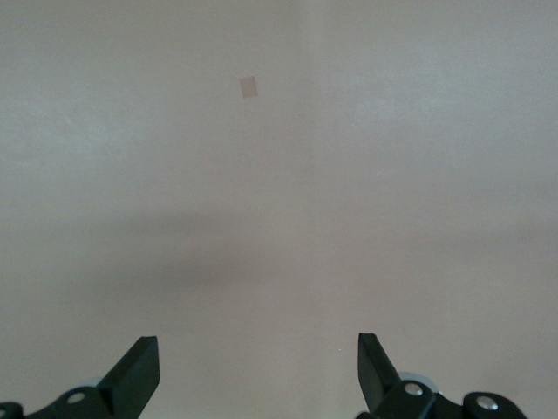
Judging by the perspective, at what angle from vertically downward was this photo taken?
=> 11°
